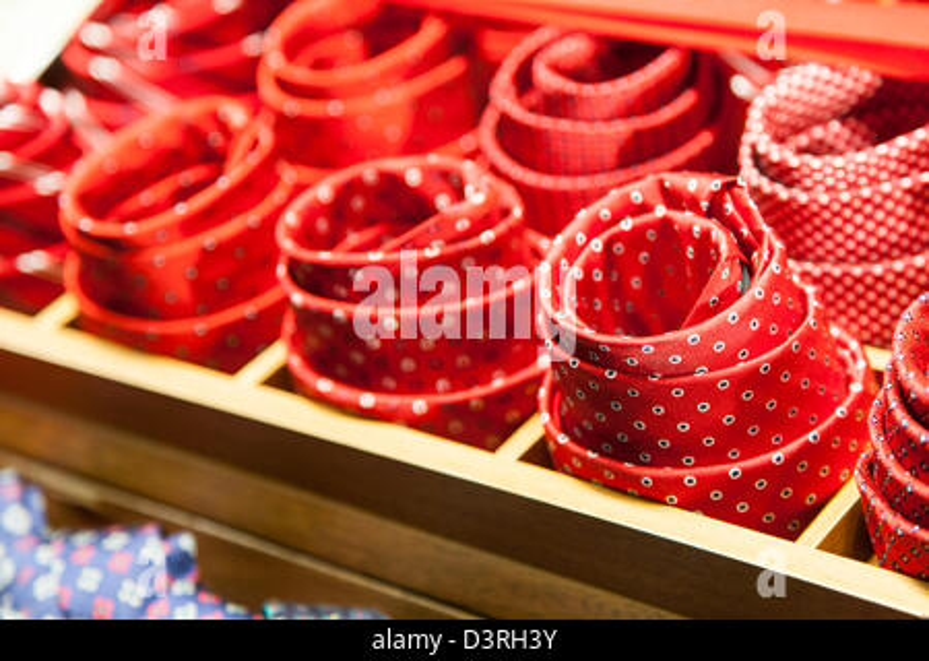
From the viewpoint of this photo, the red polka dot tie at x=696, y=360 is 535 millimeters away.
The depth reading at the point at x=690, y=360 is 535 millimeters.
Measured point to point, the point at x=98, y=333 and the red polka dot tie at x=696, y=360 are 243 millimeters apart.
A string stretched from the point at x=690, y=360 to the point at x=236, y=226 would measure 194 millimeters.
